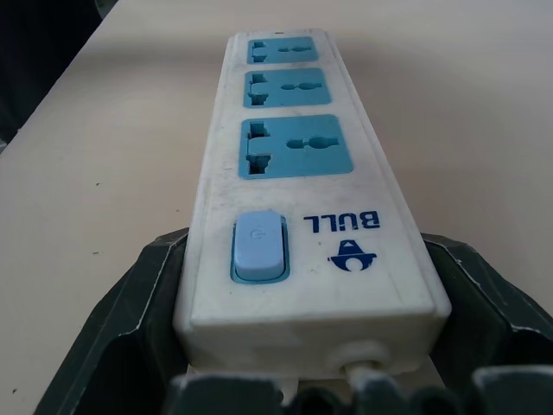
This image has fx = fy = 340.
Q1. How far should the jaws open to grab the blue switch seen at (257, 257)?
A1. about 1.0 centimetres

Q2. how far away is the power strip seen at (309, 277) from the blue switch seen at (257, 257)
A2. about 1.1 centimetres

